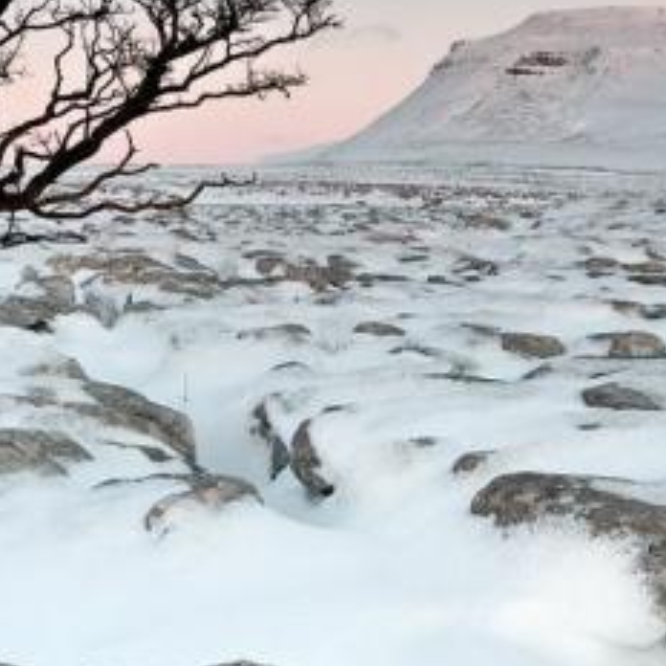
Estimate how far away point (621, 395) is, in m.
4.824
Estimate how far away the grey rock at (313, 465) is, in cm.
456.4
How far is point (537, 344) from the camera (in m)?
6.621
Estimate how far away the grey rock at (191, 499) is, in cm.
380.4
